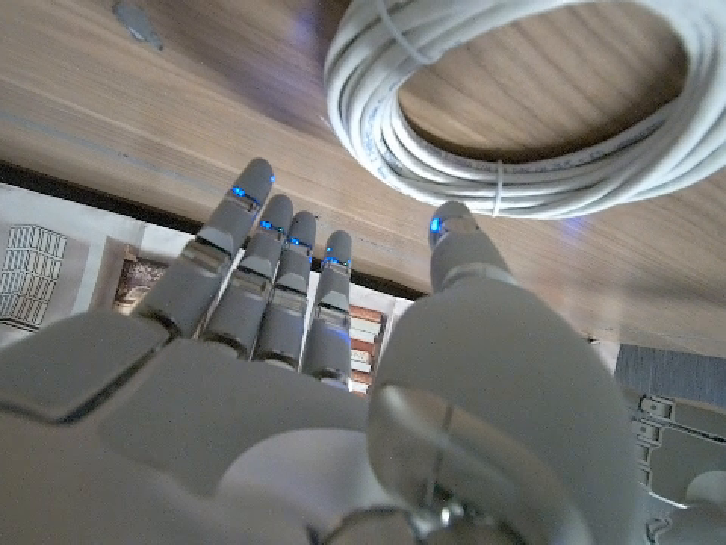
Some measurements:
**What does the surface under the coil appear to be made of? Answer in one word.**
Wood

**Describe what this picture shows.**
A grey robotic hand with glowing blue lights on its fingers reaches towards a coil of white cable lying on a wood-grained surface.

**How far back from point (x=666, y=65) is the coil located at (x=542, y=152) along the optical axis, in m? Digits only.**
0.056

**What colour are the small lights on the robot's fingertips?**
The small lights on the fingertips are blue.

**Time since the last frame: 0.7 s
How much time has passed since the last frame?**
It has been 0.7 seconds since the last frame.

